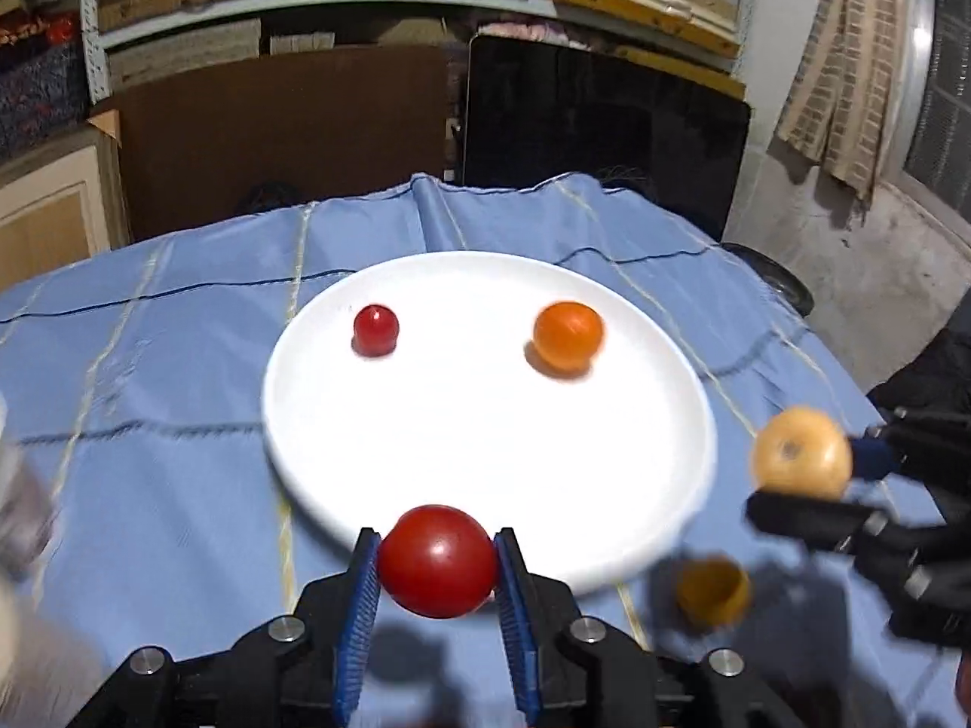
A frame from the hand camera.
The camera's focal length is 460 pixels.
Q1. Would cropping away the right half of the photo leave the yellow-brown fruit near (712,590) in it?
A1. no

Q2. A time-of-flight sensor at the camera times light round trips. Which gives the longer round trip: the yellow-brown fruit near (712,590) or the small red cherry tomato near (375,328)?
A2. the small red cherry tomato

Q3. Taking error as where the robot ended minus where it should be, in image x increasing rightward: if it should be at the small red cherry tomato near (375,328) but ended at the orange near (567,336), is the error negative or positive?
A3. positive

Q4. In a left-right flipped copy of this picture, which side would the small red cherry tomato near (375,328) be on relative to the orange near (567,336), left or right?
A4. right

Q5. Which half of the picture would contain the yellow-brown fruit near (712,590), right or left, after a flip that keeps the top and bottom edges where they are?
A5. left

